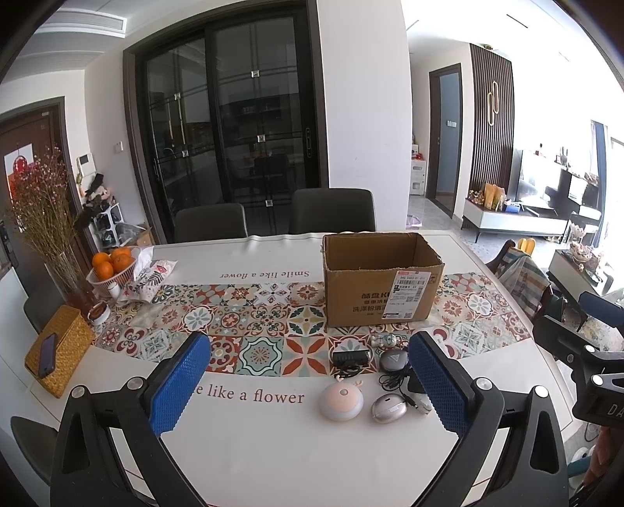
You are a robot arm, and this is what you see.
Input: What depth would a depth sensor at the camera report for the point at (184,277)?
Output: In this image, the depth of the point at (184,277) is roughly 71.7 cm.
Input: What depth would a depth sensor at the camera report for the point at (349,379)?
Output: In this image, the depth of the point at (349,379) is roughly 40.3 cm.
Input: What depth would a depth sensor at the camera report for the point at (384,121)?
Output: In this image, the depth of the point at (384,121) is roughly 135.9 cm.
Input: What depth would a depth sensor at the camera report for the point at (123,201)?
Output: In this image, the depth of the point at (123,201) is roughly 164.7 cm.
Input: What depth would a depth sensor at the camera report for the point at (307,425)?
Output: In this image, the depth of the point at (307,425) is roughly 33.2 cm.
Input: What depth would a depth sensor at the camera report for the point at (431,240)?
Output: In this image, the depth of the point at (431,240) is roughly 81.6 cm.
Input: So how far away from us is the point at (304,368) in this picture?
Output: Measured from the camera, the point at (304,368) is 43.2 cm away.
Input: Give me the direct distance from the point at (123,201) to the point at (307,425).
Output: The actual distance between the point at (123,201) and the point at (307,425) is close to 229.8 cm.
